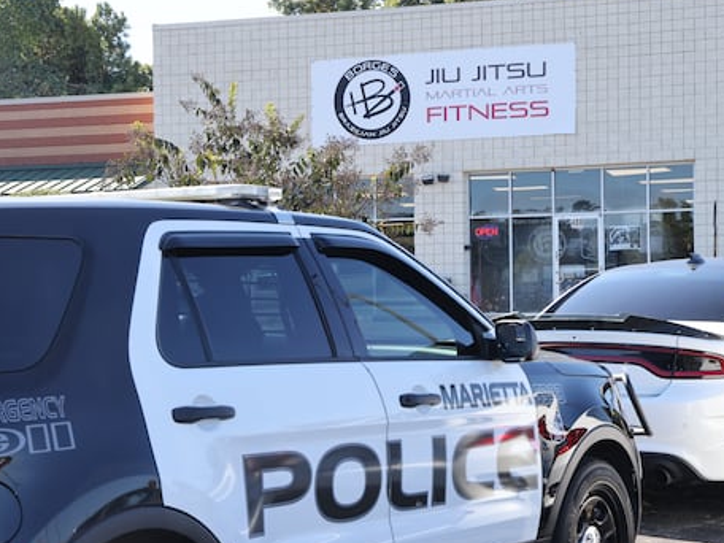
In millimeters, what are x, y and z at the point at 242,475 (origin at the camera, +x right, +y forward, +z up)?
(-364, 3757, -619)

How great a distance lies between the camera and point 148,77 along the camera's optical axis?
5897 centimetres

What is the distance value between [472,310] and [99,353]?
1.96m

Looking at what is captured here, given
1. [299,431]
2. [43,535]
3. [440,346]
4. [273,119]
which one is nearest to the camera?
[43,535]

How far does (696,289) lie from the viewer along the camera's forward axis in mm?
8442

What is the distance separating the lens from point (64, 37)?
56638 millimetres

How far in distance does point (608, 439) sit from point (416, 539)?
151 cm

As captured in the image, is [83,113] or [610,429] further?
[83,113]

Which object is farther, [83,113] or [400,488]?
[83,113]

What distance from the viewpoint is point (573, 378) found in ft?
18.1

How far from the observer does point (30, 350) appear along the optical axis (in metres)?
3.41

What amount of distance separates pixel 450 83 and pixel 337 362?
2198cm

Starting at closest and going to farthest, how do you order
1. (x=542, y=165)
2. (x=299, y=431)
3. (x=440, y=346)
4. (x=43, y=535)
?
(x=43, y=535)
(x=299, y=431)
(x=440, y=346)
(x=542, y=165)

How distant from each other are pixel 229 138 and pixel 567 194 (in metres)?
11.3

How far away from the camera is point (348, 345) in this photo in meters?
4.38

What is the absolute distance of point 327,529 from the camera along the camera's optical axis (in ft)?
13.3

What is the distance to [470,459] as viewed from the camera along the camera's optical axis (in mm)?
4707

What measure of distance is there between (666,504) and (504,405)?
13.7 feet

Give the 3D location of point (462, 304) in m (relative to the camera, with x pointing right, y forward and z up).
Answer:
(0.41, 5.06, -0.13)

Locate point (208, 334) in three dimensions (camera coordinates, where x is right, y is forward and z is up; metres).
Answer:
(-0.49, 3.93, -0.20)

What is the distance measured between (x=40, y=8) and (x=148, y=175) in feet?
136

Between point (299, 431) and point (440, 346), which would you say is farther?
point (440, 346)

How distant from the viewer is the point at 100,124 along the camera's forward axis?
96.0ft
